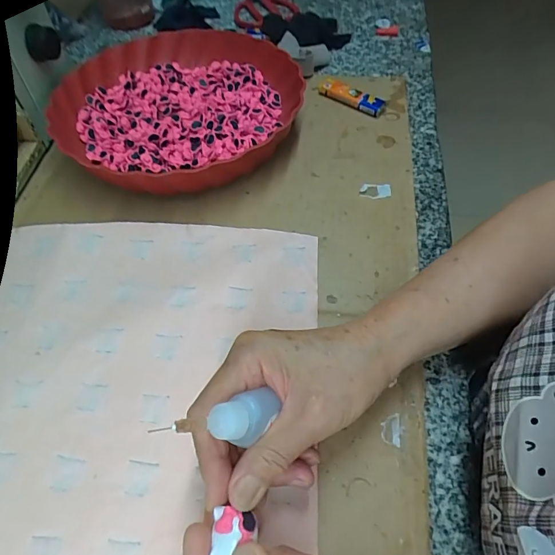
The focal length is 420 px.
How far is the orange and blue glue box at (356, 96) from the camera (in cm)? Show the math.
Opposite edges: (320, 83), (383, 110)
Physical size: about 7.6 cm
Size in the image = sqrt((383 - 320)^2 + (110 - 83)^2) = 69 px
Depth = focal length * physical size / size in the image = 420 * 7.6 / 69 = 46.3 cm
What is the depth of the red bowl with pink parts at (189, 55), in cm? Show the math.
Opposite edges: (47, 124), (304, 97)
Physical size: about 26.2 cm
Size in the image = sqrt((304 - 47)^2 + (124 - 97)^2) = 258 px
Depth = focal length * physical size / size in the image = 420 * 26.2 / 258 = 42.7 cm
